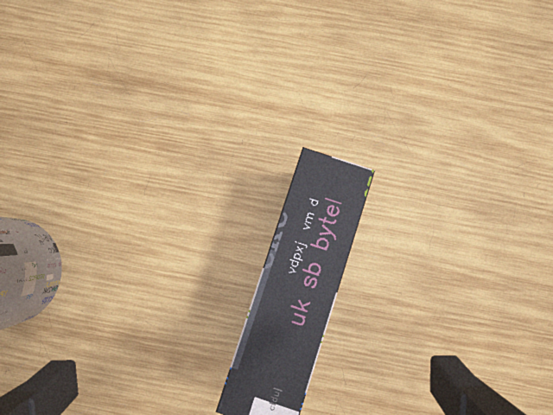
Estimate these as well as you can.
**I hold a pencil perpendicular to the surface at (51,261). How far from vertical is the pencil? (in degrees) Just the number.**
89

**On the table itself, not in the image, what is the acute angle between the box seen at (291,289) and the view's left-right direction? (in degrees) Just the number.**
72

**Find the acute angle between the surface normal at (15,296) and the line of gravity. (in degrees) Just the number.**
90

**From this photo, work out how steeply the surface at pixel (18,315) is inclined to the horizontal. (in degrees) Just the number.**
89

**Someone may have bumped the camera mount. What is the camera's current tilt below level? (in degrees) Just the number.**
85

